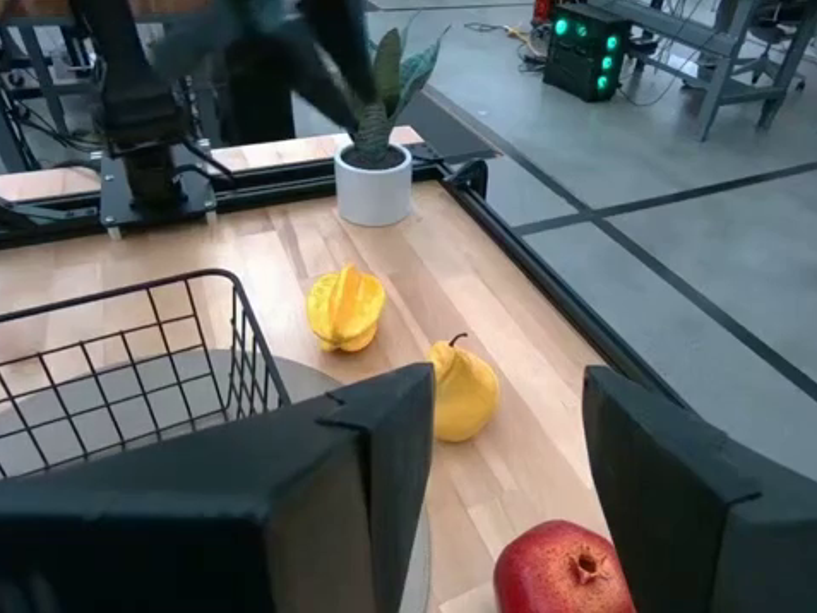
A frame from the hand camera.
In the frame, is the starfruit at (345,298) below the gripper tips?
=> no
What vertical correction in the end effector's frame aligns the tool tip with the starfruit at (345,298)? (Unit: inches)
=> down: 5 inches
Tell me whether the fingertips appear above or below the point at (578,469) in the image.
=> above
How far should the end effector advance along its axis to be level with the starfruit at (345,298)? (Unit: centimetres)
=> 37 centimetres
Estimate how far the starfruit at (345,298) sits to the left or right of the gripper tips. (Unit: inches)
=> left: 4 inches
